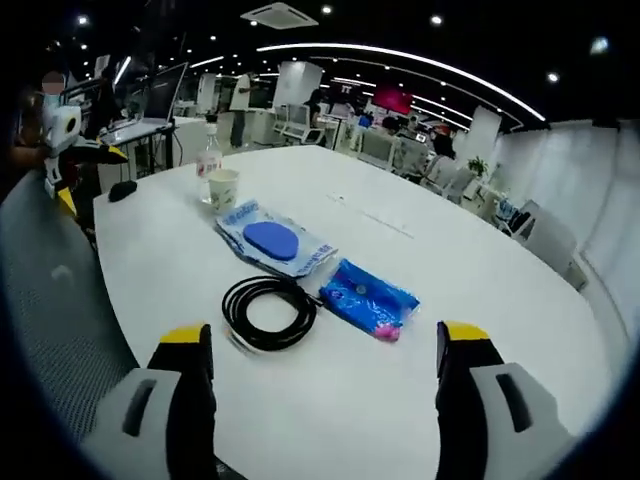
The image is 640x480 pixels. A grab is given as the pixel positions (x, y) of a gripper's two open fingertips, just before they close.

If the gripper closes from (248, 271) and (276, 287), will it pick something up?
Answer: No

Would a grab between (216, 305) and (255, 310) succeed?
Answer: Yes

